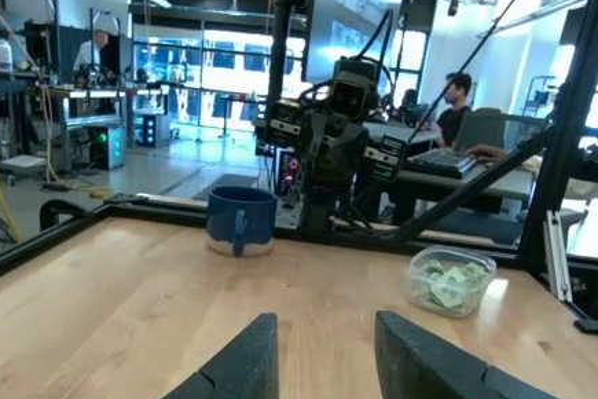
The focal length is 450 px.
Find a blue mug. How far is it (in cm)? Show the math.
Pixel: (241, 213)
Opposite edges: (208, 219), (274, 224)
Span in the image = √((274 − 208)² + (224 − 219)²) = 66 px
True span ≈ 9.6 cm
Depth = focal length × true span ÷ span in the image = 450 × 9.6 ÷ 66 = 65.5 cm
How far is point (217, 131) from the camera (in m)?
4.89
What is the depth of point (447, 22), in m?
3.82
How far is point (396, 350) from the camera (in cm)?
9.0
